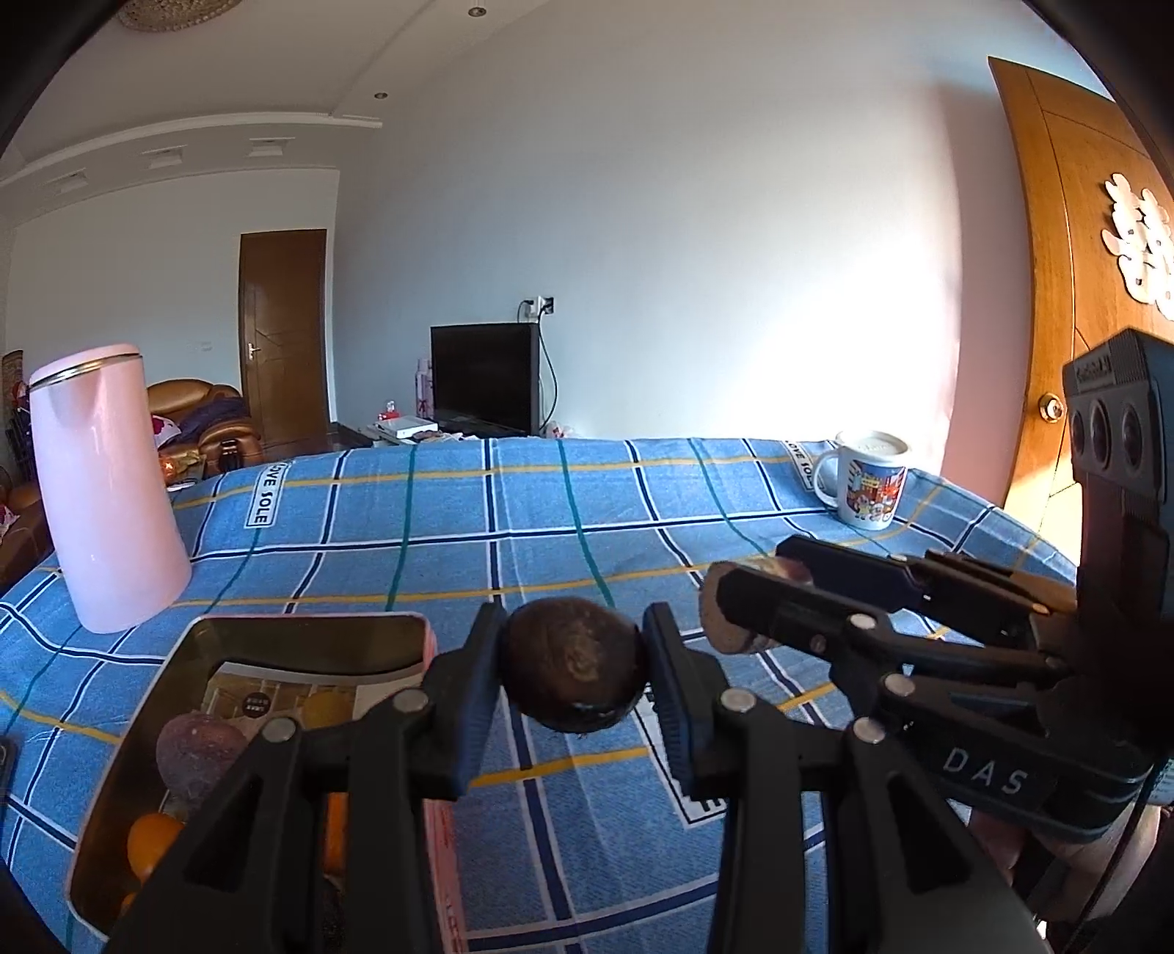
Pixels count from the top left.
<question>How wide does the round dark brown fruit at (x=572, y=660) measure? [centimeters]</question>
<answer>~3.6 centimeters</answer>
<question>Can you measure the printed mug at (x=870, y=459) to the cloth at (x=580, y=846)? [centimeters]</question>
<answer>~44.6 centimeters</answer>
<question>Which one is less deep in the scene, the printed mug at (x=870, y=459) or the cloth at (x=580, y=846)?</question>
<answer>the cloth</answer>
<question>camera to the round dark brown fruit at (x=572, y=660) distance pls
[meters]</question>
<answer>~0.100 meters</answer>
